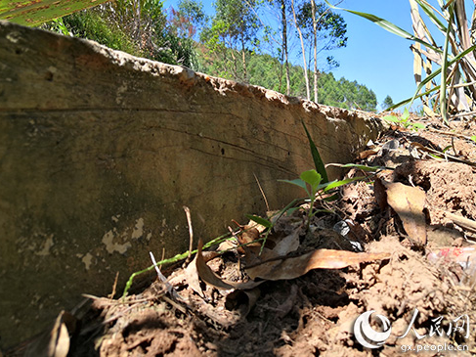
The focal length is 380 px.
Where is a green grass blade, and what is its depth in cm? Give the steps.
Position in the image: (445, 69)
Edges: (444, 121), (452, 4)
Size in pixels = √((452 − 444)² + (121 − 4)²) = 117 px
Physical size ≈ 65.0 cm
Distance from the camera = focal length × physical size ÷ size in pixels = 380 × 65.0 ÷ 117 = 211.1 cm
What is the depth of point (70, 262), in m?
1.056
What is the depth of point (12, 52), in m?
1.004
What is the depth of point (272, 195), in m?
1.738
